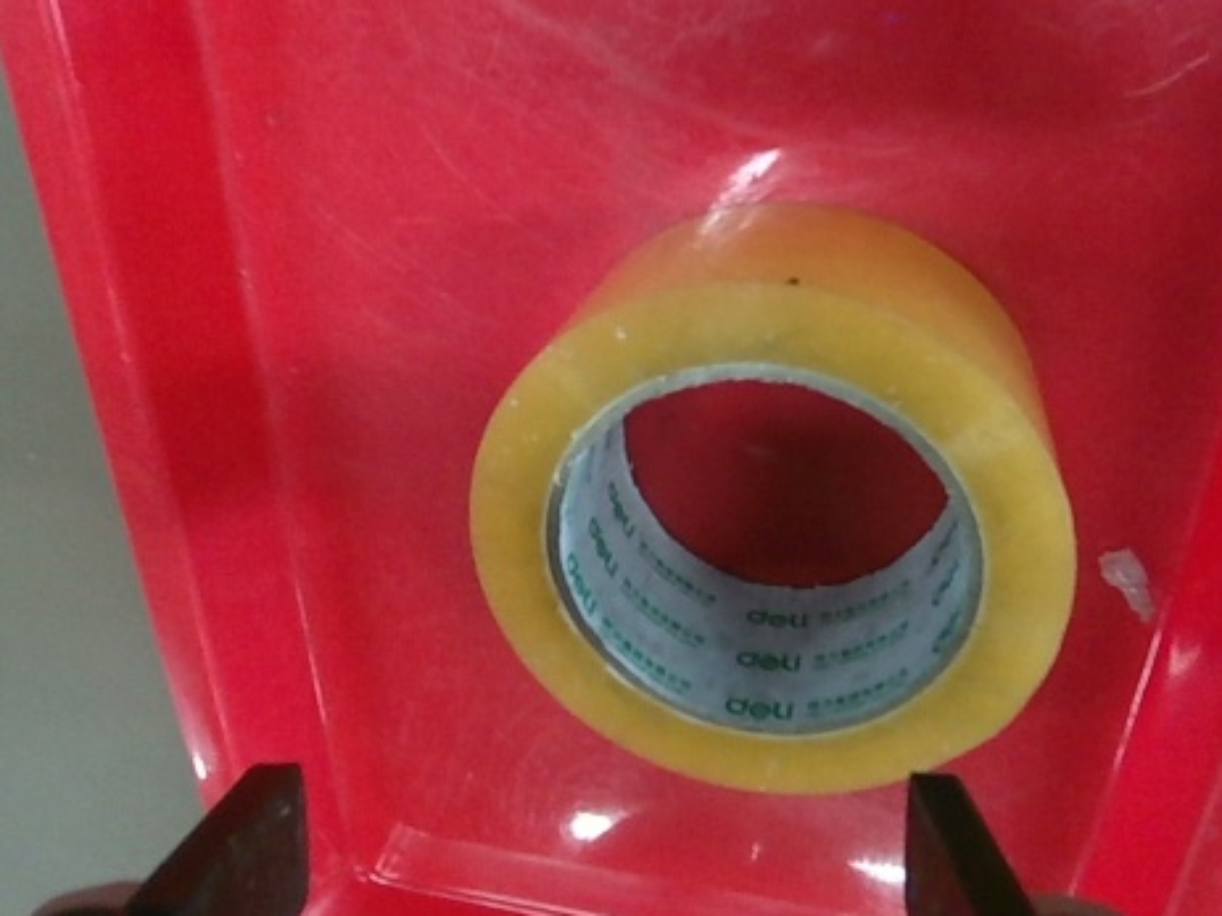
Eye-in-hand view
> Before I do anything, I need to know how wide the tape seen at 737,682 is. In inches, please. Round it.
Probably around 4 inches.
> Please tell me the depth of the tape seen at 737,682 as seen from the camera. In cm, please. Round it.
Maybe 22 centimetres.
